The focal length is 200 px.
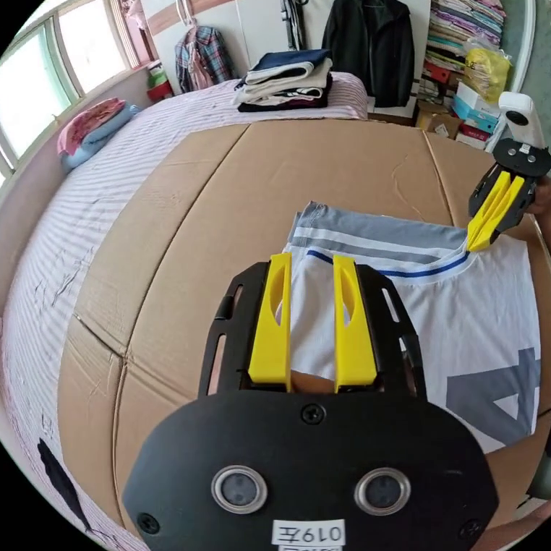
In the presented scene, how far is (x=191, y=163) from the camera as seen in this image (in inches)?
22.63

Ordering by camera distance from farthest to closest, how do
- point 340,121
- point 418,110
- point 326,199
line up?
point 418,110, point 340,121, point 326,199

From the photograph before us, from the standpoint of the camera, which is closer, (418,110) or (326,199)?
(326,199)

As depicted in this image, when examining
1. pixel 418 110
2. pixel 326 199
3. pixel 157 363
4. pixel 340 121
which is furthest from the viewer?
pixel 418 110

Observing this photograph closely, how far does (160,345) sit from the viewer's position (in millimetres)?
339

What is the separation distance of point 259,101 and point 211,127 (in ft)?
0.774

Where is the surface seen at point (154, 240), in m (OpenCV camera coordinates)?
(-0.301, -0.079, 0.454)

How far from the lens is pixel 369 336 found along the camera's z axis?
0.073m

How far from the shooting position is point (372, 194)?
1.215 ft

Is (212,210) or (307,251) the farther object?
(212,210)

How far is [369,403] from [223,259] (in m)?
0.363

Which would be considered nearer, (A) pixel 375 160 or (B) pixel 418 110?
(A) pixel 375 160

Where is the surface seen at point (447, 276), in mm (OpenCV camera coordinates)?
(269, 8, 247)

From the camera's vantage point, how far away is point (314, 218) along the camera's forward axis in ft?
1.173

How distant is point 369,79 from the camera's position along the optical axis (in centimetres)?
118.7

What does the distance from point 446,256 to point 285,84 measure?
0.800 m

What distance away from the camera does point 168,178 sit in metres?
0.569

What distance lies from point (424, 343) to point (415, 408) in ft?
0.858

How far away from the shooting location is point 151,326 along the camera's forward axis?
0.359m

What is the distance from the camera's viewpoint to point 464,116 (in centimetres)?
102.5

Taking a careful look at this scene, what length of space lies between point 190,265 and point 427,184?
55.5cm

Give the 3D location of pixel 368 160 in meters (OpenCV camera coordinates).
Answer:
(0.225, -0.286, 0.416)

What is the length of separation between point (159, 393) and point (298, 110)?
3.193 ft
